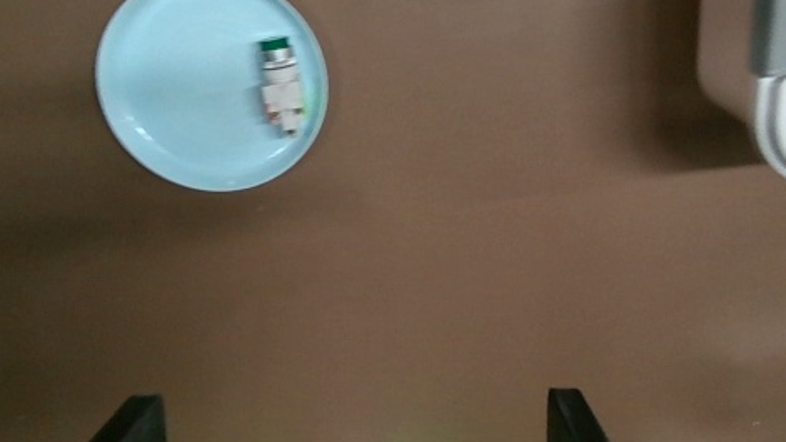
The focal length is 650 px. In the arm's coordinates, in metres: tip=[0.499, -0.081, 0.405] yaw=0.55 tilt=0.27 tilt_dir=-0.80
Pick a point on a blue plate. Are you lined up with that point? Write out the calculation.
Blue plate: at (179, 114)
Spot straight below the gripper: (358, 70)
Error right in the picture ≈ -0.152 m
Error up in the picture ≈ -0.030 m
Picture right, in the arm's axes = (cos(yaw), sin(yaw)) = (cos(0.55), sin(0.55)) = (0.853, 0.523)
Picture up, in the arm's axes = (-sin(yaw), cos(yaw)) = (-0.523, 0.853)
Move = error right · picture right + error up · picture up = -0.152 · (0.853, 0.523) + (-0.030) · (-0.523, 0.853) = (-0.114, -0.105) m
Target = tip + move = (0.499, -0.081) + (-0.114, -0.105) = (0.385, -0.186) m
Distance to move = √((-0.114)² + (-0.105)²) = 0.155 m
Lined up (within 0.02 m)? 0.155 ≥ 0.02, so no
